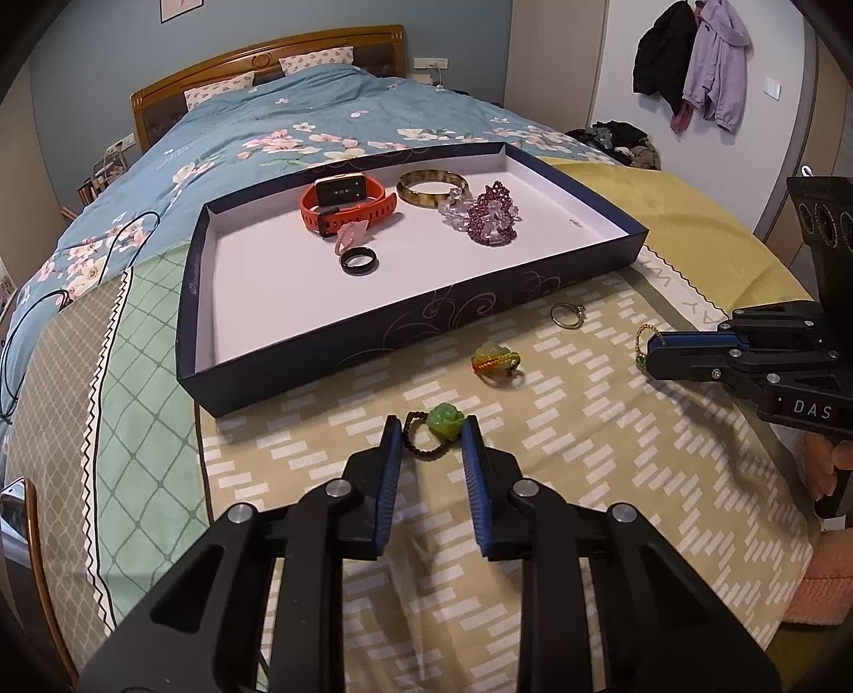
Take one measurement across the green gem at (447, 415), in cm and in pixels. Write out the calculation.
Actual span ≈ 1.3 cm
Opposite edges: (438, 435), (453, 405)
Span in the image = sqrt((453 - 438)^2 + (435 - 405)^2) = 34 px
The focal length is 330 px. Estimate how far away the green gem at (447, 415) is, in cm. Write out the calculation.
Distance = focal length * actual span / span in the image = 330 * 1.3 / 34 = 12.6 cm
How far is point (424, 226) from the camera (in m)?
0.23
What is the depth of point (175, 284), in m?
0.19
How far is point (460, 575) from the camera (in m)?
0.09
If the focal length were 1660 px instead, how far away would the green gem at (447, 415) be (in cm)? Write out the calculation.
Distance = focal length * actual span / span in the image = 1660 * 1.3 / 34 = 63.5 cm
